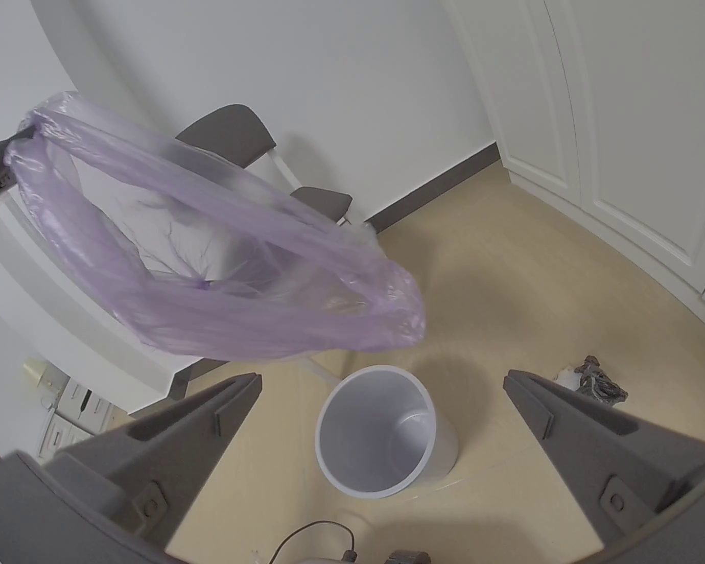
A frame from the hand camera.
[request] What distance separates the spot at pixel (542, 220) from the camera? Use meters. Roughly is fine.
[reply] 0.72 meters
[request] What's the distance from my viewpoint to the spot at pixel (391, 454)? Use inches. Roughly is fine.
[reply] 23 inches
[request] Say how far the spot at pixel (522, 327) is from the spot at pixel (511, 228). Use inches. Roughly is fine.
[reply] 15 inches
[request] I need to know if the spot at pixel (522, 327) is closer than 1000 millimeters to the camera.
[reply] yes
